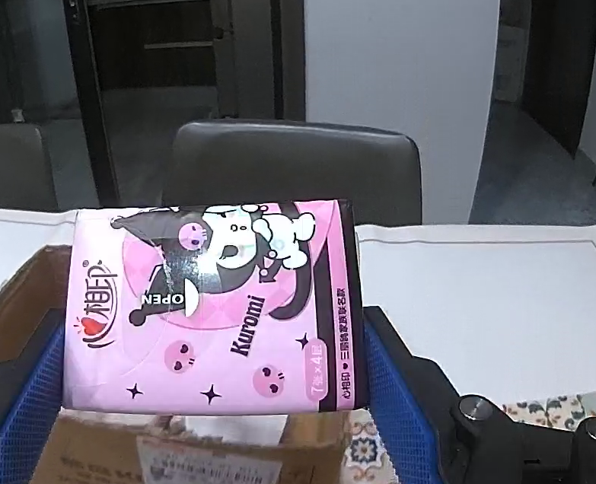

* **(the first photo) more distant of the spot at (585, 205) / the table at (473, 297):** the spot at (585, 205)
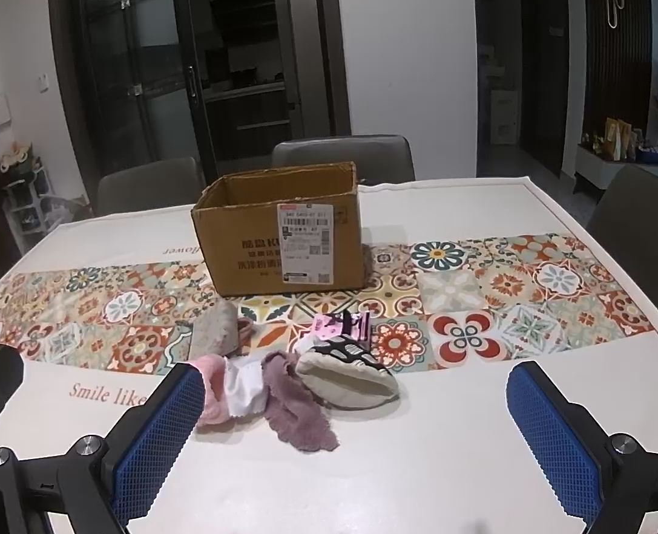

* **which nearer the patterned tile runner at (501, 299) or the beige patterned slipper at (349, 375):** the beige patterned slipper
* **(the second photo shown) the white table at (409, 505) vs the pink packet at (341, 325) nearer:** the white table
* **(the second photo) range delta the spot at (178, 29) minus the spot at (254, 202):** 80 centimeters
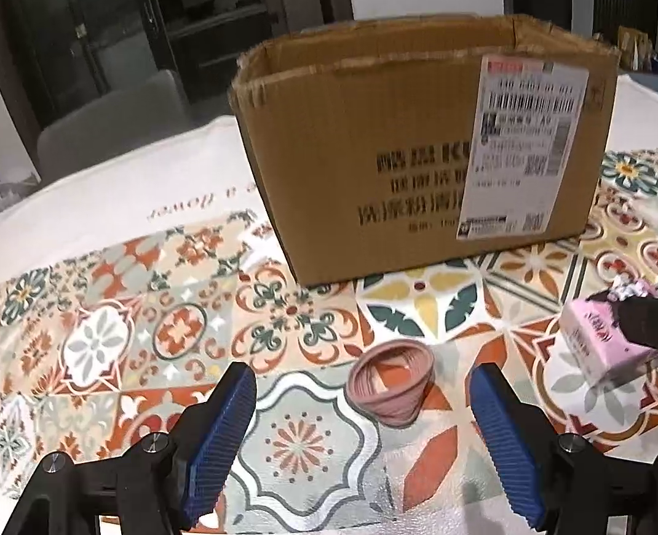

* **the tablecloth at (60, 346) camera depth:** 28 centimeters
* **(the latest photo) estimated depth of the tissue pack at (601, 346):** 16 centimeters
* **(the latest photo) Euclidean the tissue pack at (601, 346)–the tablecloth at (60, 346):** 42 centimeters
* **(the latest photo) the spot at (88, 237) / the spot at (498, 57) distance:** 47 centimeters
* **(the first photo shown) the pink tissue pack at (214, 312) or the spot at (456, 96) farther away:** the spot at (456, 96)
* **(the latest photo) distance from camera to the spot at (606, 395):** 17 centimeters
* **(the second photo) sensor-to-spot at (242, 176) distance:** 60 centimeters
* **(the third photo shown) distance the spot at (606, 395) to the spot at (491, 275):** 12 centimeters
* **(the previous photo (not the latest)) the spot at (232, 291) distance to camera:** 56 centimeters
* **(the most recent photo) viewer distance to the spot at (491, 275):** 25 centimeters
